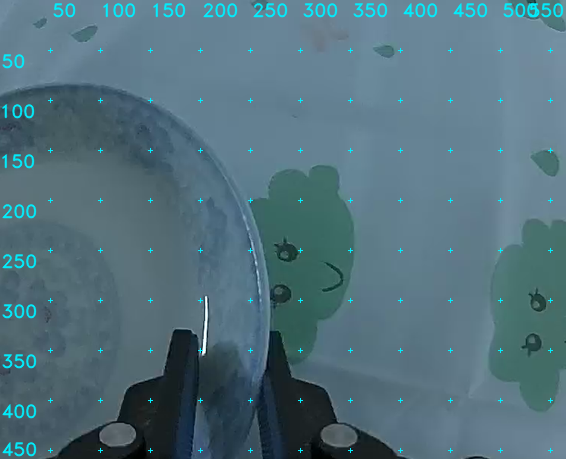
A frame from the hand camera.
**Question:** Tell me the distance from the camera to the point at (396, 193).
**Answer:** Approximately 163 mm

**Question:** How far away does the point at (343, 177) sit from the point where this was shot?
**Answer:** Approximately 166 mm

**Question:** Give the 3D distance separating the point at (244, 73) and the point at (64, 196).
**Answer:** Approximately 86 mm

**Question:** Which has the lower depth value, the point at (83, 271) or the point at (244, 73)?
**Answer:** The point at (83, 271)

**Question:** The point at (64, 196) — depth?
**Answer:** Approximately 155 mm

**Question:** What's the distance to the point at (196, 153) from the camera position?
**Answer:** Approximately 139 mm

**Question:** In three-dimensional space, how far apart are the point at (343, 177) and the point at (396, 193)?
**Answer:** Approximately 20 mm

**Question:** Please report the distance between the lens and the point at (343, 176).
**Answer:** Approximately 166 mm

